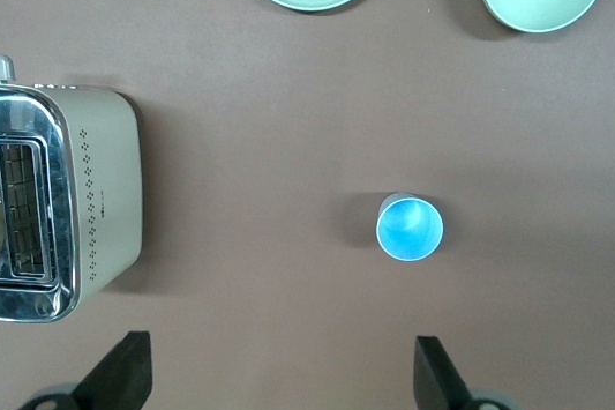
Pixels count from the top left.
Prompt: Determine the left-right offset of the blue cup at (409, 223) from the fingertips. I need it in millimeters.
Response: right by 137

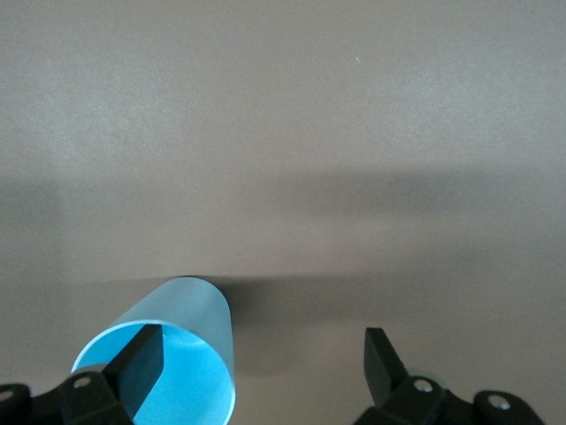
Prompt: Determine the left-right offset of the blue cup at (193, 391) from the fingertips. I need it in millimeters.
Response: left by 45

